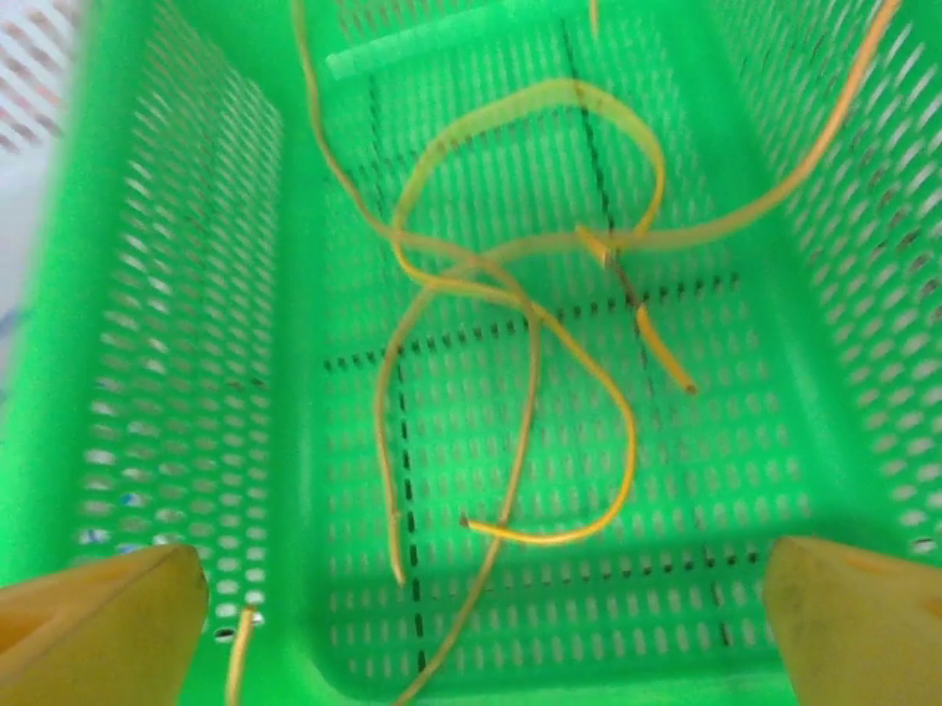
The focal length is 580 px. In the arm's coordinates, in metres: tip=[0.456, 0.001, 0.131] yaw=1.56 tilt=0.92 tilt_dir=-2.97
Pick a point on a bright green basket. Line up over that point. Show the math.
Bright green basket: pixel (177, 294)
Going straight down, the gripper lands at: (562, 599)
Gap right in the image ~ -0.120 m
Gap up in the image ~ 0.100 m
Image right, in the arm's axes = (cos(yaw), sin(yaw)) = (cos(1.56), sin(1.56)) = (0.011, 1.000)
Image up, in the arm's axes = (-sin(yaw), cos(yaw)) = (-1.000, 0.011)
Move = gap right * image right + gap up * image up = -0.120 * (0.011, 1.000) + 0.100 * (-1.000, 0.011) = (-0.101, -0.119) m
New position = tip + move = (0.456, 0.001) + (-0.101, -0.119) = (0.355, -0.118) m
Length of the move = sqrt((-0.101)**2 + (-0.119)**2) = 0.156 m
Lined up before the move (within 0.02 m)? 0.156 >= 0.02, so no
